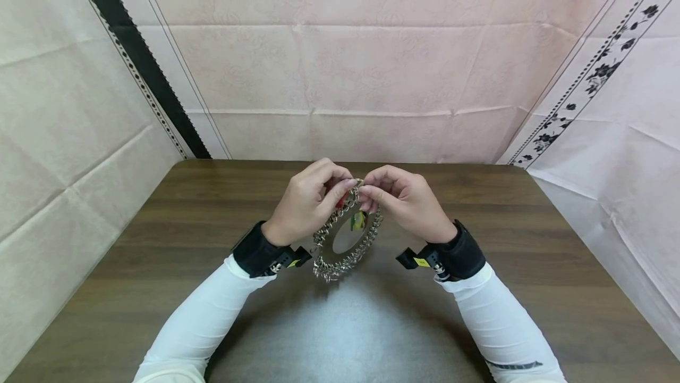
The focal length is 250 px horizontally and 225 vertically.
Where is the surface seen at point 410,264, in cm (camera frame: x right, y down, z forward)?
(9.5, 11.3, 35.3)

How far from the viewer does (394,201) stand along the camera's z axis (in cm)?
31.3

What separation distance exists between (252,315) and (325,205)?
282mm

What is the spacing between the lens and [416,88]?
0.543 metres

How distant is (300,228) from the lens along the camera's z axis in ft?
1.009

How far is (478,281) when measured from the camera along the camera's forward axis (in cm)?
30.8

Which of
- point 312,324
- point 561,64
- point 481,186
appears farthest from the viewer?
point 481,186

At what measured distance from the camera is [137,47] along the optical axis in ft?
1.635

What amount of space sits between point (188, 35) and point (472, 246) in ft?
2.060

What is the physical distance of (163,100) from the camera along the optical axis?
588mm

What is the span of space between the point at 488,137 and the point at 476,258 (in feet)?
1.742

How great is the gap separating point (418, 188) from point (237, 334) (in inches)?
15.31

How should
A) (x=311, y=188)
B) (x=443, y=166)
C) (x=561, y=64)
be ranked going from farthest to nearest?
(x=443, y=166), (x=561, y=64), (x=311, y=188)

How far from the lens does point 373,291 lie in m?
0.458

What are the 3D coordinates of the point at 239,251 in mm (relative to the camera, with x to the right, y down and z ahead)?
(-126, 82, 310)

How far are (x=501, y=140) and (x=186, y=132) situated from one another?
2.825 ft

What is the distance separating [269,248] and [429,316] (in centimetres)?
31.3

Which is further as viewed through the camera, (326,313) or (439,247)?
(326,313)

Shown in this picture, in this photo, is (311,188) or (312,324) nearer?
(311,188)

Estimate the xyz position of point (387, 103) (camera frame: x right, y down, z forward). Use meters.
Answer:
(0.104, -0.223, 0.574)

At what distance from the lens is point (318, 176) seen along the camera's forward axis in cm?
29.6

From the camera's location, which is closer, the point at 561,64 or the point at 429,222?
the point at 429,222

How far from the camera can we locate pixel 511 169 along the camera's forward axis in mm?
725
